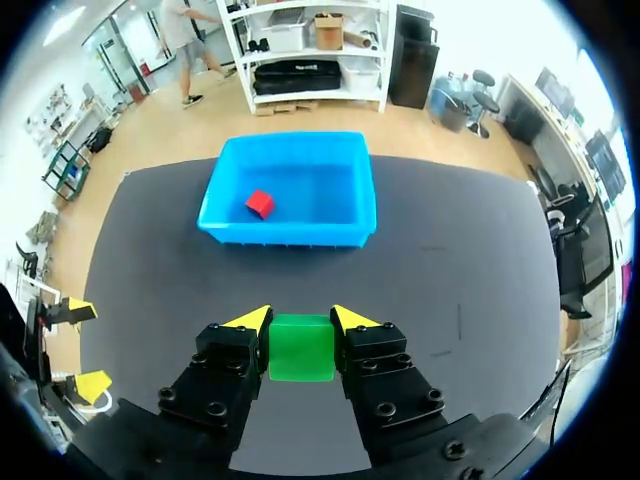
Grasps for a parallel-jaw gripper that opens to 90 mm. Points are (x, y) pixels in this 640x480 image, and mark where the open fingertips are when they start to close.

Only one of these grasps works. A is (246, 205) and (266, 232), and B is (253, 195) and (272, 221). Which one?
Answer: B

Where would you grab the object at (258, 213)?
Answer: [[248, 219], [275, 196]]

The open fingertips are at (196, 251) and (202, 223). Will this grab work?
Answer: No

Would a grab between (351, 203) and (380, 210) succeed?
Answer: Yes

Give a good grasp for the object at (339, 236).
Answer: [[289, 253], [291, 221]]

